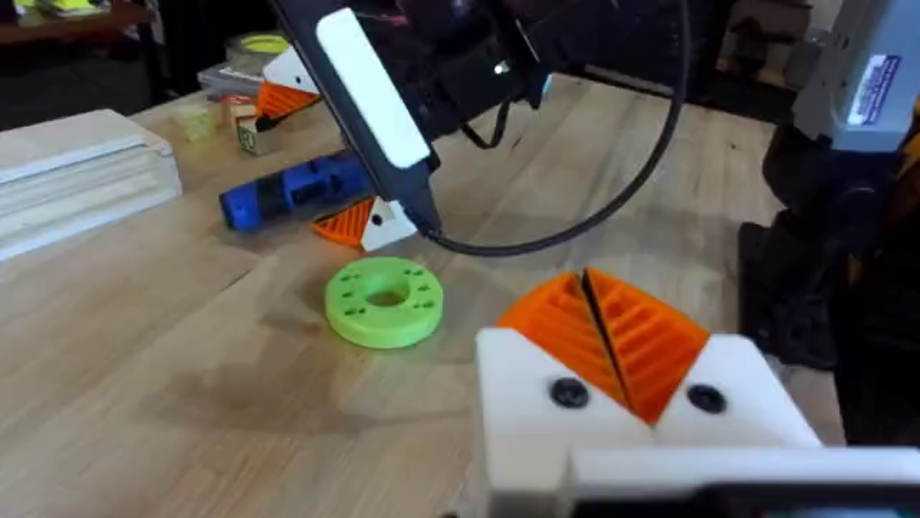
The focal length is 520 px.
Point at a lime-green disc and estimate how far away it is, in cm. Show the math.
Pixel: (384, 294)
Edge pixels: (325, 303), (442, 303)
Apparent span = 442 - 325 = 117 px
Physical span ≈ 8.5 cm
Distance = focal length · physical span / apparent span = 520 · 8.5 / 117 = 37.8 cm
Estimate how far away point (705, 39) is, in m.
1.591
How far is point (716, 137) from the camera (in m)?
0.772
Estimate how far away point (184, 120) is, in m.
0.578
